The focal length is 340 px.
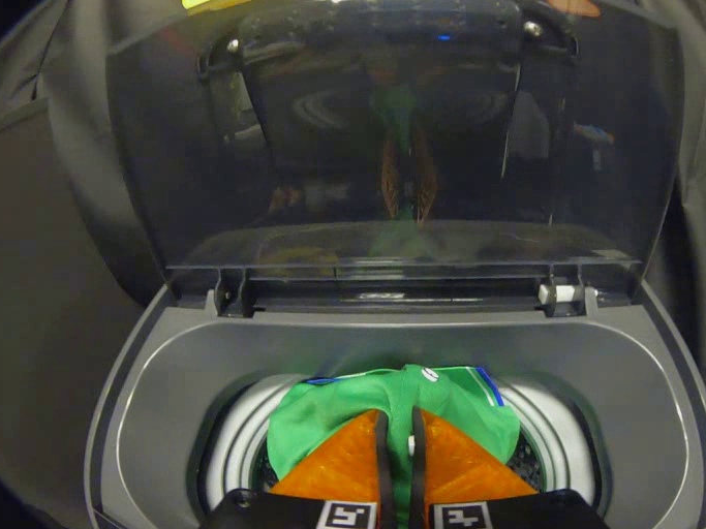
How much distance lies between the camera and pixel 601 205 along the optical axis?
0.158 m

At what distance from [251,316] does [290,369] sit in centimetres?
5.3

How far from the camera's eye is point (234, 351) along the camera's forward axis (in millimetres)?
225

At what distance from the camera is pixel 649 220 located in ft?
0.504

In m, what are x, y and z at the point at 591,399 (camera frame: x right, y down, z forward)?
(0.163, 0.109, 0.175)

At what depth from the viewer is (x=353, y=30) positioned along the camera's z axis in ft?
0.398

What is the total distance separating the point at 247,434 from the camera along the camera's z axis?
0.686ft

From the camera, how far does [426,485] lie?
7.7 centimetres

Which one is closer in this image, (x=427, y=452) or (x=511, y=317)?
(x=427, y=452)

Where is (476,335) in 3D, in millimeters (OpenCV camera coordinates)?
(75, 50, 195)

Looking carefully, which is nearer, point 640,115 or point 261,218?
point 640,115

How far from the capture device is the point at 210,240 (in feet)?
0.722

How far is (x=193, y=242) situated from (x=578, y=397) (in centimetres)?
30.3

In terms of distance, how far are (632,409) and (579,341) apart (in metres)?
0.068

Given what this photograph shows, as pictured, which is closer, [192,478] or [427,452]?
[427,452]

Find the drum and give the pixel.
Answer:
[235, 450]

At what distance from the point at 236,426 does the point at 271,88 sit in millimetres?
251

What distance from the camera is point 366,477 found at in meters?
0.084
